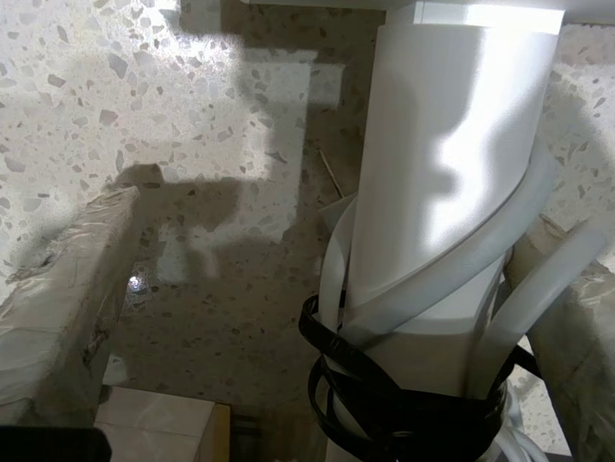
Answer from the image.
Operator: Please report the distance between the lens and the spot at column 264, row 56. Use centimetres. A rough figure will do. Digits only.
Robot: 12
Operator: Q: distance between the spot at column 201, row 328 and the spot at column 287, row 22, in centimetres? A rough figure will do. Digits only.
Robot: 10
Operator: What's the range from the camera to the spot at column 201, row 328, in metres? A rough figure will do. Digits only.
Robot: 0.16
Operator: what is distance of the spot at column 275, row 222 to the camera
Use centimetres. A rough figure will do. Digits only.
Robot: 15
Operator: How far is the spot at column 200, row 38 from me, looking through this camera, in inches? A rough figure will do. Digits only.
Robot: 5
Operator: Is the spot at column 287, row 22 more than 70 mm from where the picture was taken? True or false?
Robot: True
